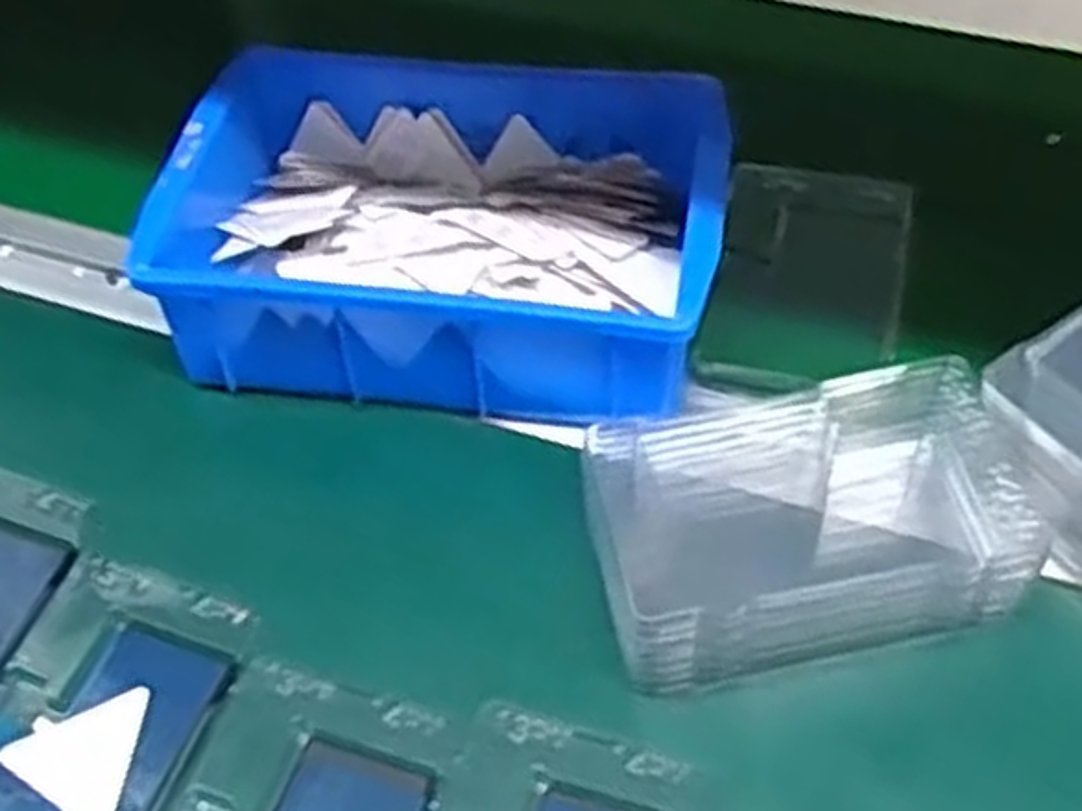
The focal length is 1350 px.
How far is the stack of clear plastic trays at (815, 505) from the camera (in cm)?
42.9
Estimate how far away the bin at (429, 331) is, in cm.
51.1
